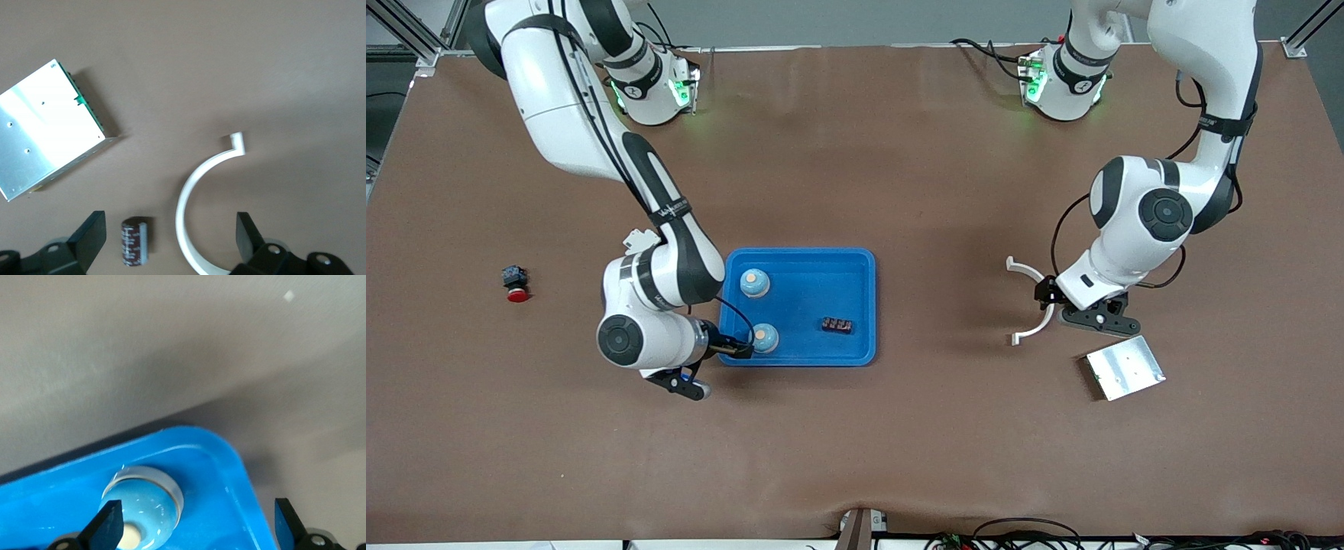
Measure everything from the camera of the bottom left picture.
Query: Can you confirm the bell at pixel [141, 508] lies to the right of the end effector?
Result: No
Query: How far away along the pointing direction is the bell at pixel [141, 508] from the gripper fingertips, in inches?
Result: 0.6 inches
